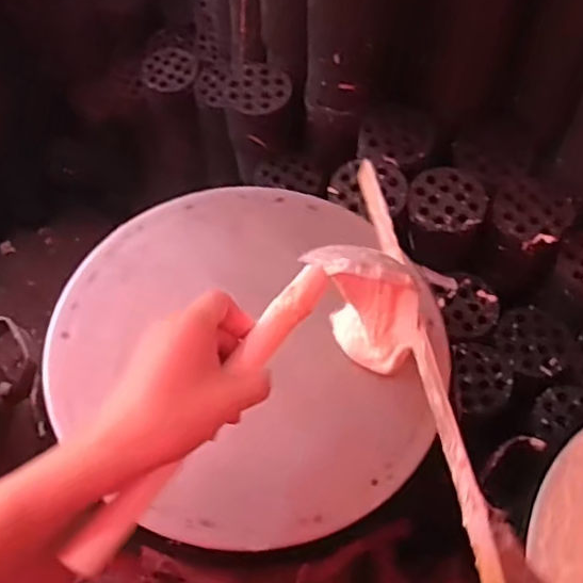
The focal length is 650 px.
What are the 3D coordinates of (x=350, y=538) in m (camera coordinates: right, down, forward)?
(0.096, 0.406, 1.025)

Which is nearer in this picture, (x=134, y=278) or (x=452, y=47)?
(x=134, y=278)

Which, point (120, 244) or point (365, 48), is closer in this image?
point (120, 244)

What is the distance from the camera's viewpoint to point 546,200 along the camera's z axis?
0.84 m

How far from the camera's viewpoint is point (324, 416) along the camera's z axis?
1.932 ft

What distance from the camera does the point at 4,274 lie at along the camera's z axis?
5.166 ft

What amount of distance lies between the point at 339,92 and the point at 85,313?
0.47m

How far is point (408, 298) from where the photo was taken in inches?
20.19

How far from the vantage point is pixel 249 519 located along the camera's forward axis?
53.2cm

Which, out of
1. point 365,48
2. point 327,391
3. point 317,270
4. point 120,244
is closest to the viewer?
point 317,270

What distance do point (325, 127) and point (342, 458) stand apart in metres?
0.52

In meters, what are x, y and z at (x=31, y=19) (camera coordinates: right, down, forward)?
(-0.522, -0.538, 1.360)

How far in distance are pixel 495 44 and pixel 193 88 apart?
533 millimetres

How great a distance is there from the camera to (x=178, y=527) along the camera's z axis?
1.729 ft

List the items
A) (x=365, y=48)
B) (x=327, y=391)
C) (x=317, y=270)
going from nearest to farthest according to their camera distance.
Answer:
(x=317, y=270), (x=327, y=391), (x=365, y=48)

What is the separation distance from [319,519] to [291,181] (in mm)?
569

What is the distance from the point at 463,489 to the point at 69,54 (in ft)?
4.30

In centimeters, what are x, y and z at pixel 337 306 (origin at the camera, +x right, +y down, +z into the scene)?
(4.4, 1.7, 62.6)

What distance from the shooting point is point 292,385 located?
0.61 meters

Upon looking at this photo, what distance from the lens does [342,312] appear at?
62.2cm

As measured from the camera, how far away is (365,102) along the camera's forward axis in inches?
35.06

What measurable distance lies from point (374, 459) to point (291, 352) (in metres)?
0.13

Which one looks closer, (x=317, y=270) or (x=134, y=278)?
(x=317, y=270)
